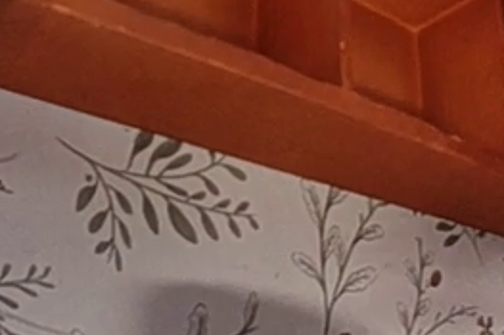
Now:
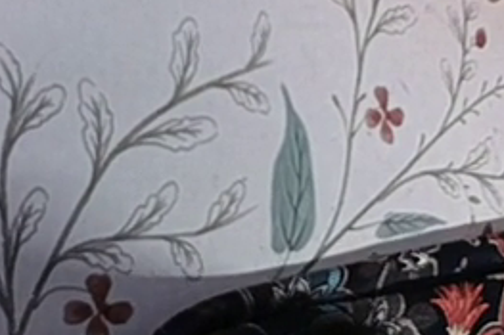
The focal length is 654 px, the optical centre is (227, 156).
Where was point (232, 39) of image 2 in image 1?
[231, 314]
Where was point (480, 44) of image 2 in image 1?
[434, 284]
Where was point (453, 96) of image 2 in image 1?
[408, 330]
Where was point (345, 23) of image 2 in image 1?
[316, 290]
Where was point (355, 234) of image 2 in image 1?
out of view
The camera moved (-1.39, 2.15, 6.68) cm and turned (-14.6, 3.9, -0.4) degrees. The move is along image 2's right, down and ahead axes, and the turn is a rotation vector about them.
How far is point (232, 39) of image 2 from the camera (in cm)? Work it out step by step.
Match in image 1: (231, 314)
Lens distortion: small
Corrected for the turn = (231, 314) rotated by (14.6, -3.9, 0.4) degrees = (186, 144)
Parallax in y = 144 - 39 = 105 px
Pixels from centre = 144 - 156 = -12 px
Depth = (focal length · move down - pixels from centre · move ahead) / parallax = (654 · 2.15 - (-12) · 6.68) / 105 = (1406.1 - (-80.16)) / 105 = 1486.26 / 105 = 14.2 cm
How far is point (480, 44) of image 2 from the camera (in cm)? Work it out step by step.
Match in image 1: (434, 284)
Lens distortion: too large to triangulate
Depth ≈ 19.2 cm
